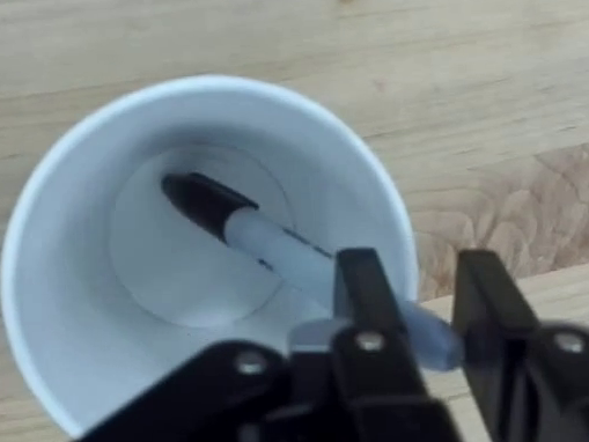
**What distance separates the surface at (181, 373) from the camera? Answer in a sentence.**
It's 11.7cm away.

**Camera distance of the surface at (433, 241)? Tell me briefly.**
29.6cm, roughly.

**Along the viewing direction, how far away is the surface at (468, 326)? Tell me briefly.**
Roughly 16.4cm from the viewpoint.

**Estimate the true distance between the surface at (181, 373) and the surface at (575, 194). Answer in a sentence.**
I get 22.0cm.

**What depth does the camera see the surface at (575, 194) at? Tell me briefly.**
About 30.2cm from the camera.

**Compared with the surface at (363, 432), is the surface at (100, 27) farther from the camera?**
yes

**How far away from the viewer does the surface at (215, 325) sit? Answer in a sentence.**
The depth is 28.6cm.

